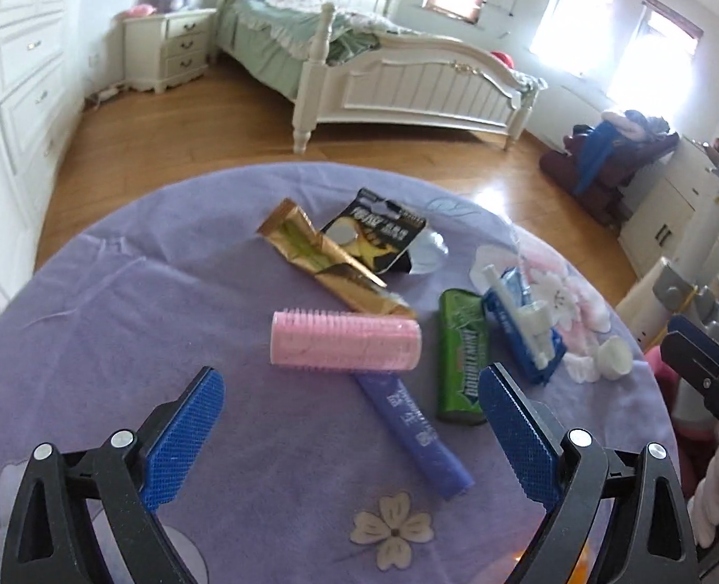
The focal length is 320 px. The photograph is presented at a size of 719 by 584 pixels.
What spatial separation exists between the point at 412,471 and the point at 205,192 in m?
0.224

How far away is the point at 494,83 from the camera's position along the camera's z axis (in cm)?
164.9

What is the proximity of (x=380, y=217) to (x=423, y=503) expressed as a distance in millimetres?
187

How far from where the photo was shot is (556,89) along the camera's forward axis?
2387 mm

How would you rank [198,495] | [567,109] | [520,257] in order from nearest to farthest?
[198,495] → [520,257] → [567,109]

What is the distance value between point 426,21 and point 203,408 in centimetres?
420.8

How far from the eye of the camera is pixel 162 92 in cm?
161.3

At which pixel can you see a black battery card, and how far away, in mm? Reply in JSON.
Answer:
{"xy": [377, 236], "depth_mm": 220}

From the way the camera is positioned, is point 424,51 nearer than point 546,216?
Yes

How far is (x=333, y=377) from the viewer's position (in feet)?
0.532

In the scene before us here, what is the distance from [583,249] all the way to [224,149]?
205.6 centimetres

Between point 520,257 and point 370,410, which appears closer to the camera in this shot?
point 370,410

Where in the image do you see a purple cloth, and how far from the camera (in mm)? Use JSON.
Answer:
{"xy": [110, 333], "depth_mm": 133}

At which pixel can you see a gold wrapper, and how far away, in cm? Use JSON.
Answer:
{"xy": [329, 263], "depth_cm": 19.2}

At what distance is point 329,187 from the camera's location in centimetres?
25.0

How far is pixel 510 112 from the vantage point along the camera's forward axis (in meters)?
1.993

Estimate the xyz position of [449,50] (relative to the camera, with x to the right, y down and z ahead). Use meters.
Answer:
(0.487, -1.257, 1.301)

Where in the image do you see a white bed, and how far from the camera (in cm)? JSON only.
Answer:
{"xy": [397, 72], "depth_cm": 129.9}

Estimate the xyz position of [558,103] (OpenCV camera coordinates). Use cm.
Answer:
(208.4, -191.3, 243.9)

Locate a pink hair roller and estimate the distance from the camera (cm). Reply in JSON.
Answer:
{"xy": [345, 339], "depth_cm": 14.8}

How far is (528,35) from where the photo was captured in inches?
92.10

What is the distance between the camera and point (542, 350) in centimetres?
18.4

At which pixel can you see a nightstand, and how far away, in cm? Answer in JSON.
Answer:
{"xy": [167, 48], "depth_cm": 141.6}
